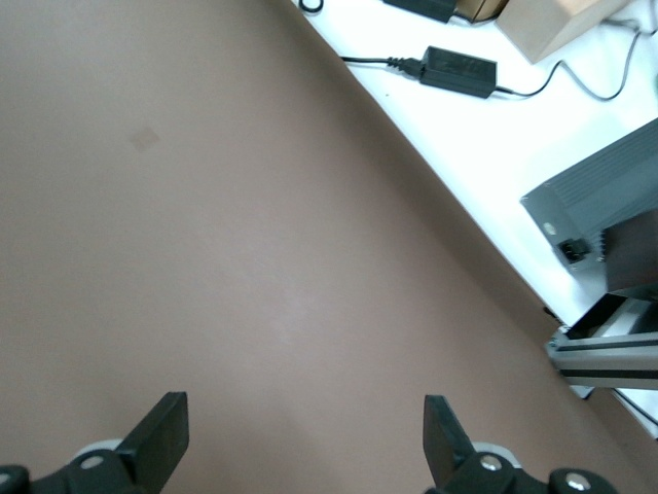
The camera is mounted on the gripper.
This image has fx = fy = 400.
Say the depth of point [552, 253].
=> 20.5 inches
Compute the depth of point [435, 139] in camera coordinates.
=> 21.3 inches
Could you tell me how far apart the black power adapter @ [460, 68] and point [580, 100] really are?
=> 8.1 inches
Need depth of the black power adapter @ [460, 68] from the camera.
=> 21.7 inches
Compute the depth of point [21, 57] in camera coordinates.
=> 18.9 inches
How far would I have to move to get from point [398, 20] to point [552, 253] in a straight line?
=> 15.9 inches
Which one is less deep in the scene, point [495, 225] or point [113, 266]?
=> point [113, 266]
